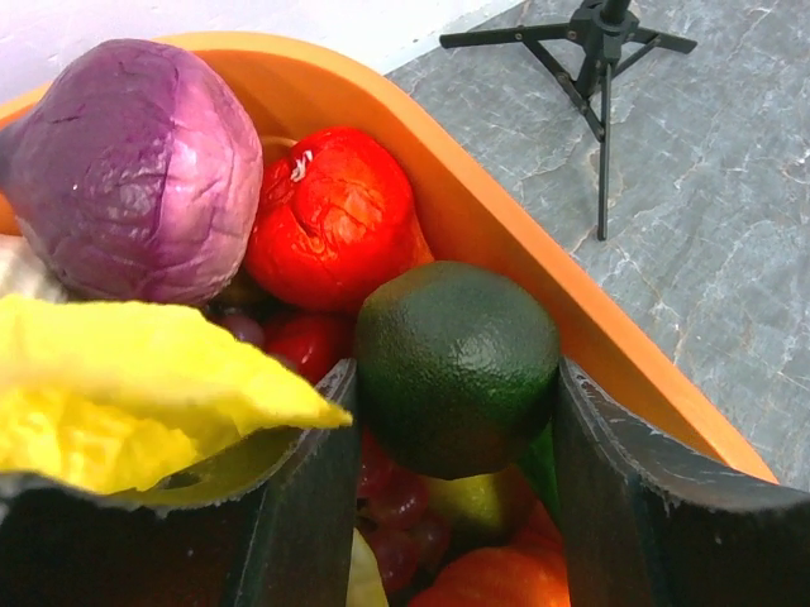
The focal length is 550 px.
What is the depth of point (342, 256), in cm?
15.7
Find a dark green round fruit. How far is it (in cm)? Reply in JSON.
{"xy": [456, 344], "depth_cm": 11.9}
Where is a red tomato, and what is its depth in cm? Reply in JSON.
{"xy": [337, 240], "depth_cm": 15.6}
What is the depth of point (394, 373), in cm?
12.0
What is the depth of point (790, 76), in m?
0.408
